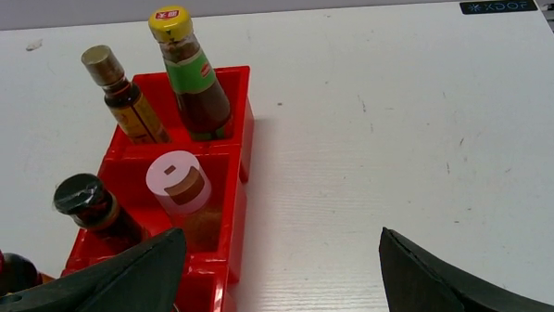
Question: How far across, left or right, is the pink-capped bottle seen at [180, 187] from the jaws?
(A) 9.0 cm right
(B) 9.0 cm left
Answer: (B) 9.0 cm left

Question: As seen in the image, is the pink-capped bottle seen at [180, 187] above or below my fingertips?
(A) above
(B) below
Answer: (A) above

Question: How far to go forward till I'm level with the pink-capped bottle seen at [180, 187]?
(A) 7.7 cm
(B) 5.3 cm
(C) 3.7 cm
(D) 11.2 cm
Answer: (D) 11.2 cm

